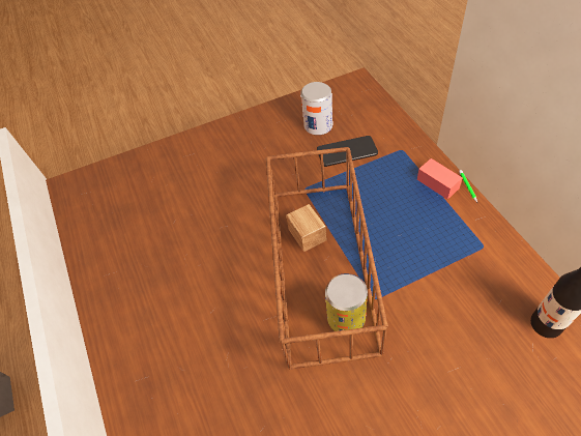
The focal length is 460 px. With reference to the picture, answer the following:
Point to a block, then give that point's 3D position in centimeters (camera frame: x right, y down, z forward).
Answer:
(307, 227), at (3.6, 2.0, 95.7)

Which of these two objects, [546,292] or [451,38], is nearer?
[546,292]

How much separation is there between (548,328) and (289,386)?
1.572ft

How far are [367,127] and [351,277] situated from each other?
20.57 inches

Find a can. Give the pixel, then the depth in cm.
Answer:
(317, 108), 112.9 cm

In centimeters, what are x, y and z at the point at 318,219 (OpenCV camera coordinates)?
(6.0, 0.3, 96.7)

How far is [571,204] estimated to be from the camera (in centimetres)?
124.4

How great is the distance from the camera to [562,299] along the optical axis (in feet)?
2.35

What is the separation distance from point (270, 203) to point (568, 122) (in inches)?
32.46

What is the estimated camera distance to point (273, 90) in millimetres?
2366

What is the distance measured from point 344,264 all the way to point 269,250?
0.16 meters

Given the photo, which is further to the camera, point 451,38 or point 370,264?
point 451,38

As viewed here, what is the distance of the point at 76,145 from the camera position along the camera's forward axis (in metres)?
2.25

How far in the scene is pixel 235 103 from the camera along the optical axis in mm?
2333

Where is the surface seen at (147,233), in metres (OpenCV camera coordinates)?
(-0.312, 0.036, 1.060)

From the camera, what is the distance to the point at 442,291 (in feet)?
2.93

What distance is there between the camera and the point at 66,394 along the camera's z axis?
2.390 feet

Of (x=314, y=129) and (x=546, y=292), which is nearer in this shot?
(x=546, y=292)

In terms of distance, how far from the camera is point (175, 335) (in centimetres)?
90.0
